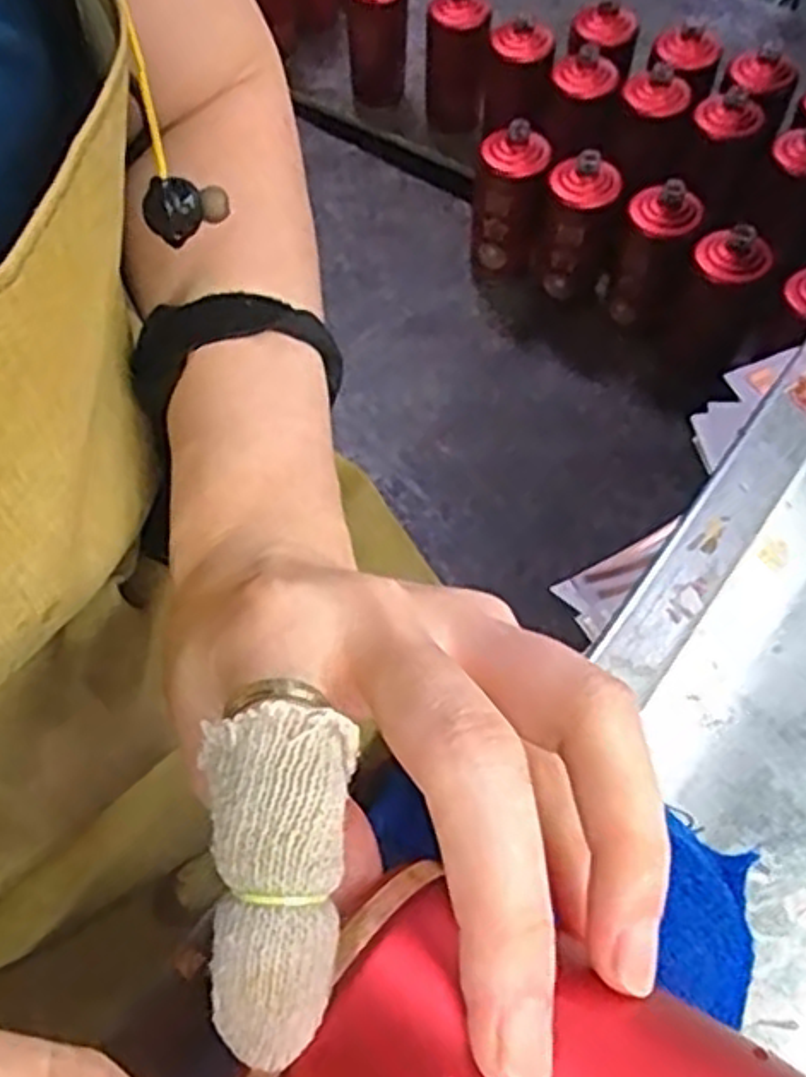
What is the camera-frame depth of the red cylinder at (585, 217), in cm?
108.6
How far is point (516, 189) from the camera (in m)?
1.089
